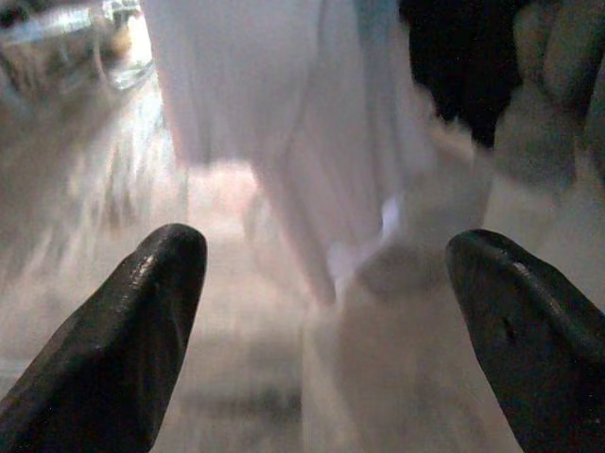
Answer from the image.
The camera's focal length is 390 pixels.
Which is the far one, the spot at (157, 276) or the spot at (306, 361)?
the spot at (306, 361)
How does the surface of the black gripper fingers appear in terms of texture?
The gripper fingers appear smooth and somewhat glossy, with visible light reflections.
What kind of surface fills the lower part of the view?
A pale greyish-beige surface that appears to be a floor fills the lower part of the view.
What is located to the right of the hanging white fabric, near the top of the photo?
A dark, black item that resembles cloth is located to the right of the white fabric.
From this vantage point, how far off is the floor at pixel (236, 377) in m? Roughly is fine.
0.82 m
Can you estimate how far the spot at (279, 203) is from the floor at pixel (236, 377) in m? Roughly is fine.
0.46 m
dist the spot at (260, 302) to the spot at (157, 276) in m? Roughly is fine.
0.87 m
